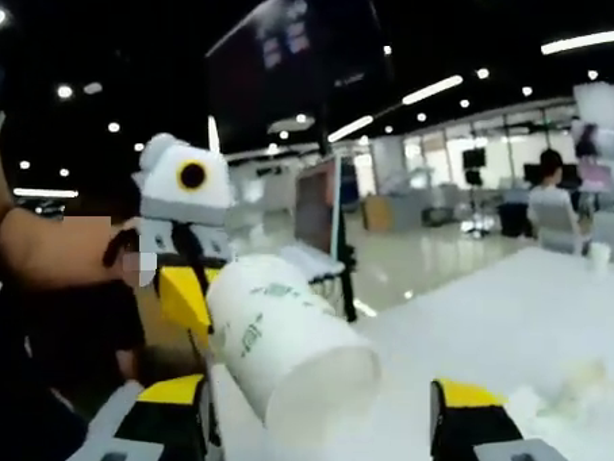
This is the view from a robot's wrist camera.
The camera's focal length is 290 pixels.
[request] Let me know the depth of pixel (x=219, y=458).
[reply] About 31.4cm.
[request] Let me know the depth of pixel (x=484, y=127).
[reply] About 553.5cm.
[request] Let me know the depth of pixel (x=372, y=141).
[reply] About 678.1cm.
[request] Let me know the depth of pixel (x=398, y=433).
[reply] About 31.4cm.
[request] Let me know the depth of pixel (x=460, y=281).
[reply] About 80.6cm.
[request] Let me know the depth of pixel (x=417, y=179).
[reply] About 623.2cm.
